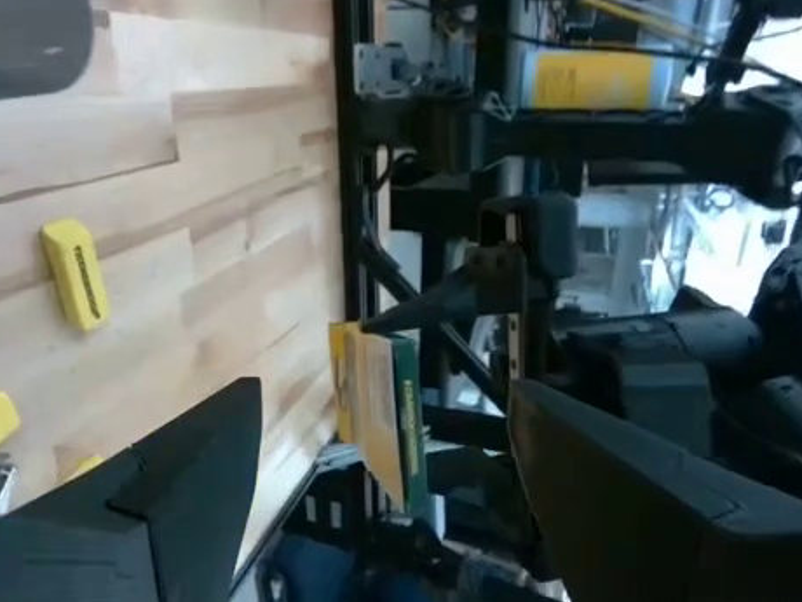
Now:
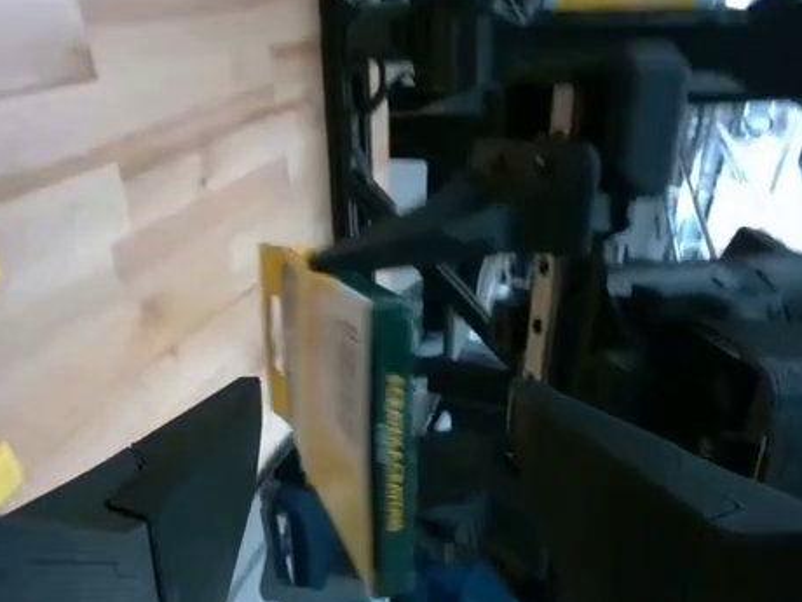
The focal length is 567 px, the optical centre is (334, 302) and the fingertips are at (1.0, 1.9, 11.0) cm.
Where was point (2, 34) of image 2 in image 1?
[121, 128]
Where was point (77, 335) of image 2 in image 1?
[152, 368]
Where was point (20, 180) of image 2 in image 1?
[122, 240]
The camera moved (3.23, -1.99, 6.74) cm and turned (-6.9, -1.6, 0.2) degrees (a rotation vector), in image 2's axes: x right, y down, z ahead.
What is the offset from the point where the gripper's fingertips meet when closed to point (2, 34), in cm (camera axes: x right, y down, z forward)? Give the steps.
In image 1: (121, 128)
Lens distortion: small
Corrected for the turn = (121, 128) rotated by (6.9, 1.6, -0.2) degrees = (129, 53)
Shift in x = 129 - 2 = 127 px
Pixels from centre = 129 - 334 = -205 px
Depth = (focal length · move right - pixels from centre · move ahead) / shift = (567 · 3.23 - (-205) · 6.74) / 127 = (1831.41 - (-1381.7)) / 127 = 3213.11 / 127 = 25.3 cm
Right of the camera ≈ -15.0 cm
Down from the camera ≈ -12.1 cm
Offset = (right, down, depth) - fingertips = (-15.0, -12.1, 25.3) - (1.0, 1.9, 11.0) = (-16.0, -14.0, 14.3) cm
Between the fingers? no
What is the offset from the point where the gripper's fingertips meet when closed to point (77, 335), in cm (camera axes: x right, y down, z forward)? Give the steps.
In image 1: (152, 368)
Lens distortion: small
Corrected for the turn = (152, 368) rotated by (6.9, 1.6, -0.2) degrees = (171, 300)
Shift in x = 171 - 77 = 94 px
Pixels from centre = 171 - 334 = -163 px
Depth = (focal length · move right - pixels from centre · move ahead) / shift = (567 · 3.23 - (-163) · 6.74) / 94 = (1831.41 - (-1098.62)) / 94 = 2930.03 / 94 = 31.2 cm
Right of the camera = (x - centre x) · depth / focal length = (77 - 334) · 31.2 / 567 = -14.1 cm
Down from the camera = (y - centre y) · depth / focal length = (335 - 302) · 31.2 / 567 = 1.8 cm
Offset = (right, down, depth) - fingertips = (-14.1, 1.8, 31.2) - (1.0, 1.9, 11.0) = (-15.1, -0.1, 20.2) cm
Between the fingers? no
